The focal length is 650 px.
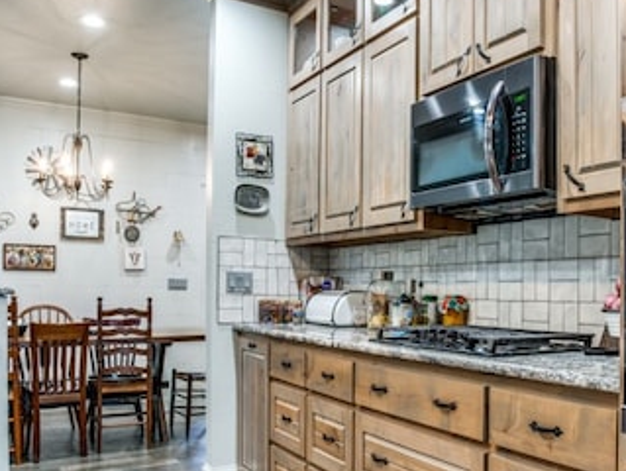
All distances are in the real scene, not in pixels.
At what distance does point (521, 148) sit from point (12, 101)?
523cm

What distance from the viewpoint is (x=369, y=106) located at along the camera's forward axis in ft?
9.52

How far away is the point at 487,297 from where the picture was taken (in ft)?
8.60

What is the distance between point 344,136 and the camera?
3.11 meters

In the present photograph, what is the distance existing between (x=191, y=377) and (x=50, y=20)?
2504 mm

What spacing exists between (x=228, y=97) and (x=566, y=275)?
2.10m

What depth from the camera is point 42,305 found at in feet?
19.2

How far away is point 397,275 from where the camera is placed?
324cm

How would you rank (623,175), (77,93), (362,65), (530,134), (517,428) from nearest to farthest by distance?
1. (623,175)
2. (517,428)
3. (530,134)
4. (362,65)
5. (77,93)

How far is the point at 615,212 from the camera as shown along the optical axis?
184 cm

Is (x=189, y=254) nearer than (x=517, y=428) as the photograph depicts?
No

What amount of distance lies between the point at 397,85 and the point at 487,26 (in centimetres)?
59

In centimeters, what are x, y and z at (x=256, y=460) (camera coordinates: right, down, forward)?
(-26, 109, 314)

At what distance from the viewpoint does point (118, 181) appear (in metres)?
6.32

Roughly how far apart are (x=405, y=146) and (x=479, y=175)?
551 millimetres

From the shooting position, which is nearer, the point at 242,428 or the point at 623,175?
the point at 623,175

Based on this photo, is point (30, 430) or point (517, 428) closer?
point (517, 428)

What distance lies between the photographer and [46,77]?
5.47m

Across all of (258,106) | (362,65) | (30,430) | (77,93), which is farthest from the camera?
(77,93)

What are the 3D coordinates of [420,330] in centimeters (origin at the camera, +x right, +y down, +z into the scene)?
(40, 35, 232)

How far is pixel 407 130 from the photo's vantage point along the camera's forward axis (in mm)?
2638

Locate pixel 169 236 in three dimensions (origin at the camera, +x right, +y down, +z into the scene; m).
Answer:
(-1.31, 0.03, 6.41)

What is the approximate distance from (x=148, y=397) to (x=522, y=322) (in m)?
3.02
